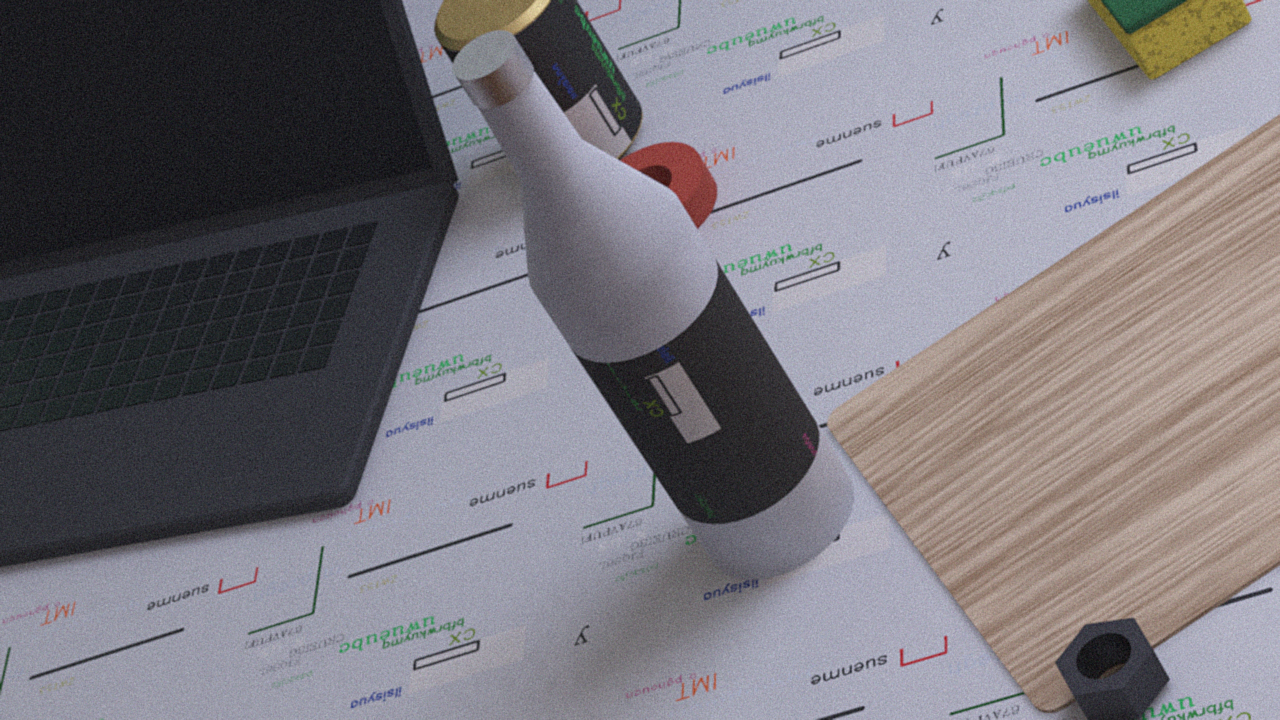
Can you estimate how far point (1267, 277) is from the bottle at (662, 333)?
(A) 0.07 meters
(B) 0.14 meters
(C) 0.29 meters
C
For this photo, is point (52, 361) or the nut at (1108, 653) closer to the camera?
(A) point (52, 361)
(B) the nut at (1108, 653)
B
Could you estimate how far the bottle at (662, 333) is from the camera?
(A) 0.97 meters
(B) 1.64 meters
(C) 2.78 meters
B
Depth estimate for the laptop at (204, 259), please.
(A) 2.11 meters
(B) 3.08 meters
A
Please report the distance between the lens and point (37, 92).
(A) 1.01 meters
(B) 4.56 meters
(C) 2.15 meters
C
